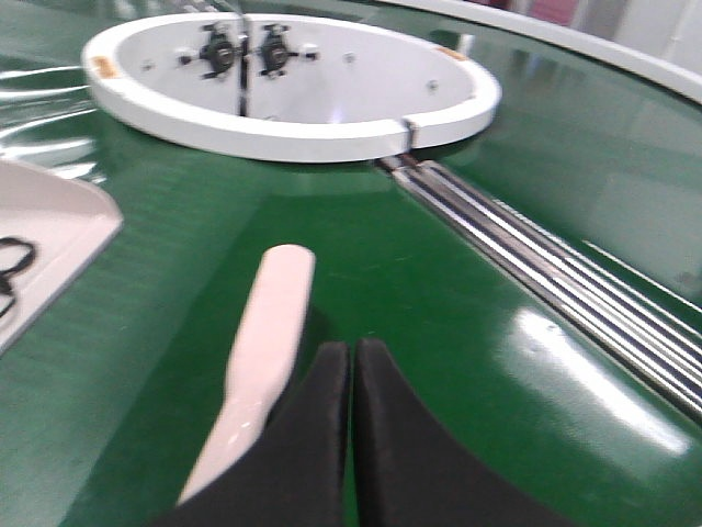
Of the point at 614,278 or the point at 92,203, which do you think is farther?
the point at 614,278

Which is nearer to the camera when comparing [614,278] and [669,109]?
[614,278]

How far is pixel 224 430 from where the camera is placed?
0.267m

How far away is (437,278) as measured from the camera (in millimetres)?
500

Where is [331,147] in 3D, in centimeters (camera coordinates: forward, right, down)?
(64.4, -2.4, -11.6)

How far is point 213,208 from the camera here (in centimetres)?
54.8

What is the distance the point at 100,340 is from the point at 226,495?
0.364 meters

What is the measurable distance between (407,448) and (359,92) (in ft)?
3.692

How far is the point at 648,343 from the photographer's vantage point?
46.2 centimetres

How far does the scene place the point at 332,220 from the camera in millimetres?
561

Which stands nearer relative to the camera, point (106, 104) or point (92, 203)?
point (92, 203)

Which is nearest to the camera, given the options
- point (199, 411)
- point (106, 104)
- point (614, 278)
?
point (199, 411)

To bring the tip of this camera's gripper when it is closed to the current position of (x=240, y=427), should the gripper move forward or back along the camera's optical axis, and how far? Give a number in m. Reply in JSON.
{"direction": "forward", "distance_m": 0.147}

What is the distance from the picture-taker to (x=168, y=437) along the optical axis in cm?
33.1

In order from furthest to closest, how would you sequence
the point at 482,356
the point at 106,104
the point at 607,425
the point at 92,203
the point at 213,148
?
1. the point at 106,104
2. the point at 213,148
3. the point at 92,203
4. the point at 482,356
5. the point at 607,425

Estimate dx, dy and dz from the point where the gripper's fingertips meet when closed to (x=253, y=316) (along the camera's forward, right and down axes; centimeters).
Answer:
(22.8, -6.3, 1.6)

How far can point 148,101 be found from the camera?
0.647 m

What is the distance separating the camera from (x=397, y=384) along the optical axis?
0.098 metres

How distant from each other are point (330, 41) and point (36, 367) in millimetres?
916

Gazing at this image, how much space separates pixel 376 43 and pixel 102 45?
527 millimetres

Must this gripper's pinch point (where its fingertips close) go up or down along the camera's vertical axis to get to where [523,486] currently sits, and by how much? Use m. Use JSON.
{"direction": "down", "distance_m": 0.117}

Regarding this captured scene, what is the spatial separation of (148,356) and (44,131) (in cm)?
39.5

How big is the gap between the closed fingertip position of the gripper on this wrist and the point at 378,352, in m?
0.015

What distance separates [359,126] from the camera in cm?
67.3

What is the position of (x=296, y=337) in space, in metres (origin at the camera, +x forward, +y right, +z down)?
(0.338, -0.034, 0.058)

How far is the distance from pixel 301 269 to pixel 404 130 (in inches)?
13.87

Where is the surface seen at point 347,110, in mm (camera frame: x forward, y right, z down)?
(1166, -10, -289)
